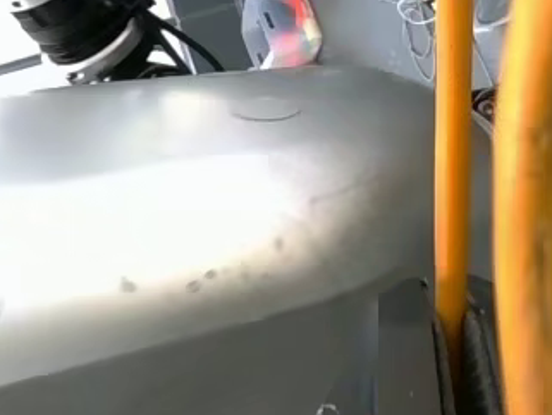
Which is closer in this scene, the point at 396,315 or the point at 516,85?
the point at 516,85

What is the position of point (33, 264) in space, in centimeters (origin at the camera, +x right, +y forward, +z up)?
(-4.4, 13.0, -1.1)

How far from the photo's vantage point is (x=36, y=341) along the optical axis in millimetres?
121

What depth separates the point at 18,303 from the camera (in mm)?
124

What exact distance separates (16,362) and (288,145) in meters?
0.072

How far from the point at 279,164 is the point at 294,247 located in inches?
0.89

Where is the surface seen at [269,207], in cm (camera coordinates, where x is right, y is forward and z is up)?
(-0.1, 14.0, 0.0)

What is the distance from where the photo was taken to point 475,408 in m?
0.070

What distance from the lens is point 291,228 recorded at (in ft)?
0.451

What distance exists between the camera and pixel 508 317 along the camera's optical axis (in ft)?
0.194

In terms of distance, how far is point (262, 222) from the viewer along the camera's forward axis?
137 millimetres

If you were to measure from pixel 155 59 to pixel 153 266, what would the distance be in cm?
33.7

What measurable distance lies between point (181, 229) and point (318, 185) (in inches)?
1.20

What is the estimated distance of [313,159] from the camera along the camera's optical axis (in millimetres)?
151

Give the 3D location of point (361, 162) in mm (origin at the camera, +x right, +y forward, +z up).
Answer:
(20, 151, 10)

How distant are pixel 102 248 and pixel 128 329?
17 mm

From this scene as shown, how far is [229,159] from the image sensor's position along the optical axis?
0.152 metres

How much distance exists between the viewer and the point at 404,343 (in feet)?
0.240

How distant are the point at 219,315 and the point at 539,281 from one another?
0.259 feet
